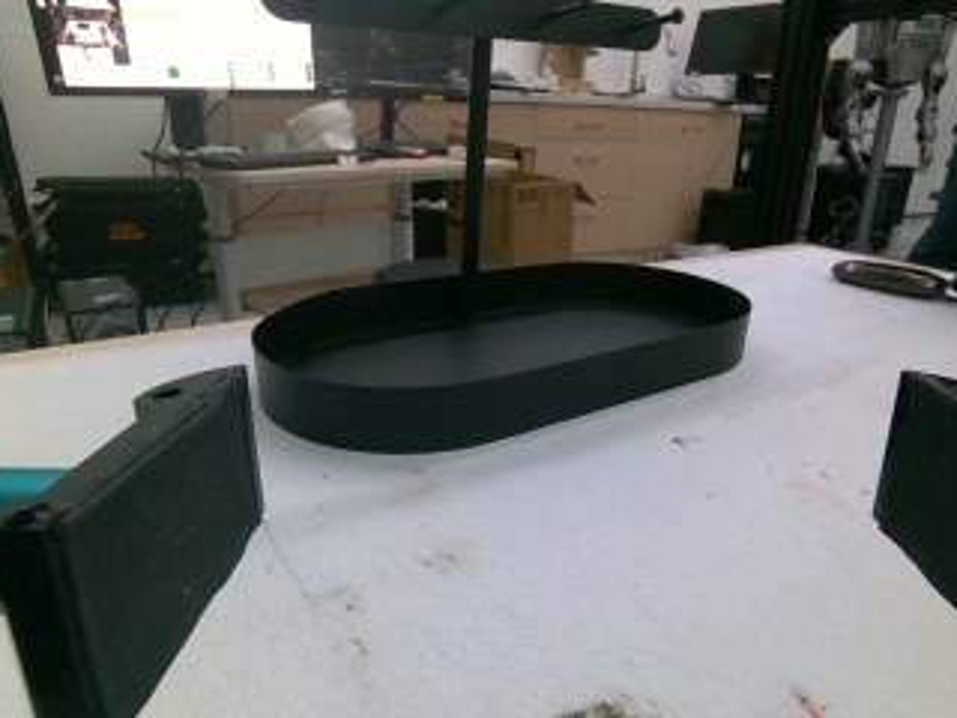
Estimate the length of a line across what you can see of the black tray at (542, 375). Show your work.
Real size ≈ 25.5 cm
Opposite edges: (261, 385), (745, 327)
Size in the image = √((745 − 261)² + (385 − 327)²) = 487 px
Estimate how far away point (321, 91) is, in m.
1.757
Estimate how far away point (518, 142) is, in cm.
272.8
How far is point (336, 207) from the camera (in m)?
2.106
